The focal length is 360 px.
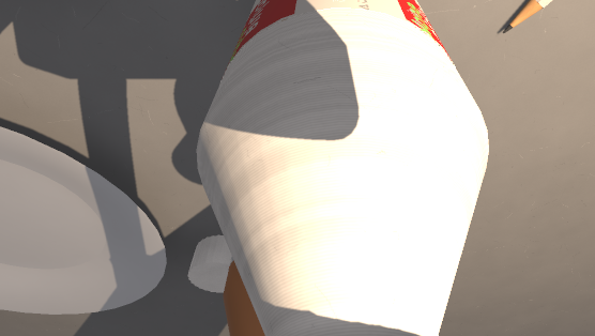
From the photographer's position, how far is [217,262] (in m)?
0.30

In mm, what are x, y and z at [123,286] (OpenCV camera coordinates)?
(-150, 101, 351)

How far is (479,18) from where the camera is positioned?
171mm

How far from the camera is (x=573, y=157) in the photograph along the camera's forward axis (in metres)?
0.23

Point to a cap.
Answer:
(210, 264)

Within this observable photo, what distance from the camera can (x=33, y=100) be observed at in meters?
0.23

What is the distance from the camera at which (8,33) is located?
7.86 inches

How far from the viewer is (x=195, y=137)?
24.2 cm

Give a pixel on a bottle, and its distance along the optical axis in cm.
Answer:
(344, 170), 5.4 cm

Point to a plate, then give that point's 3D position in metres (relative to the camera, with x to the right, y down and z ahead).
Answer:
[9,219], at (-0.216, 0.036, 0.307)

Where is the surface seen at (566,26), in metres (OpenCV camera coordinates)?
(0.145, -0.076, 0.170)

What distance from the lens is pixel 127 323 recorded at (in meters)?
0.44

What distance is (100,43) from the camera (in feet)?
0.65
